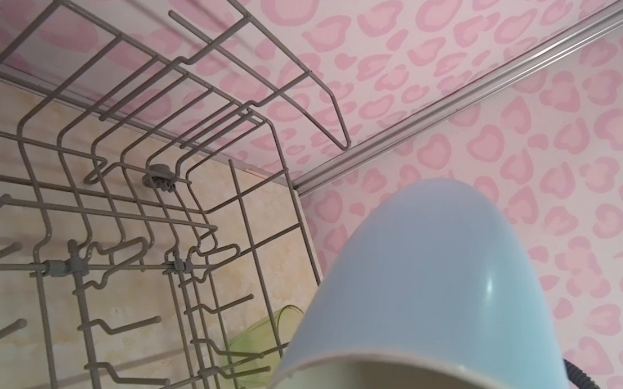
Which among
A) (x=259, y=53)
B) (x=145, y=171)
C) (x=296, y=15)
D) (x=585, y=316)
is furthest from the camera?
(x=585, y=316)

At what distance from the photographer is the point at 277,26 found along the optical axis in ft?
1.613

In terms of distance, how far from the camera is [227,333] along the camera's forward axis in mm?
493

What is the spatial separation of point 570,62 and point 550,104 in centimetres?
8.2

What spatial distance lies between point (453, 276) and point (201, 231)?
18.95 inches

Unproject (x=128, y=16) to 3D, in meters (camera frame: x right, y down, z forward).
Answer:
(-0.179, -0.164, 0.426)

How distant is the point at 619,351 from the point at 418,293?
755mm

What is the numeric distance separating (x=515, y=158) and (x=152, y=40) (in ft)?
2.078

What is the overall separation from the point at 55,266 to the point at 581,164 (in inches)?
30.86

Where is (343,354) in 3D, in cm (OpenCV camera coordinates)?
(0.7, 3.2, 7.8)

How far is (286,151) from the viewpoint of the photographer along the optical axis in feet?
2.519

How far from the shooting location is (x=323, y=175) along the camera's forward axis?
87.1cm

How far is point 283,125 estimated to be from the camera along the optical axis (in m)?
0.682

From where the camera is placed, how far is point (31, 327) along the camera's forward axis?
1.053ft

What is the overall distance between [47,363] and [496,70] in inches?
30.88

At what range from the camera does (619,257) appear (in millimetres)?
600

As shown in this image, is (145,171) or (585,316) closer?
(145,171)

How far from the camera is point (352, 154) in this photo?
84.1 centimetres

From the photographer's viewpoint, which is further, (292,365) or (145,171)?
(145,171)

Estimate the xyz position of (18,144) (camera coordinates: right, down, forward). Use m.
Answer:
(-0.231, -0.035, 0.344)

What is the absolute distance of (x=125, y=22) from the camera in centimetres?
43.0

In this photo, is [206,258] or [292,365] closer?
[292,365]

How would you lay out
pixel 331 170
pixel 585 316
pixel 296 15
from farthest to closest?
pixel 331 170, pixel 585 316, pixel 296 15
